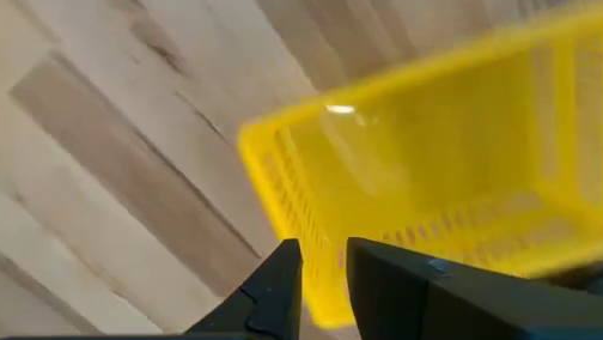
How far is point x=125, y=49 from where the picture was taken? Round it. About 0.19 m.
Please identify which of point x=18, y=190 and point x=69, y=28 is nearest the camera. Point x=69, y=28.
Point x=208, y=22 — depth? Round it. About 0.19 m.
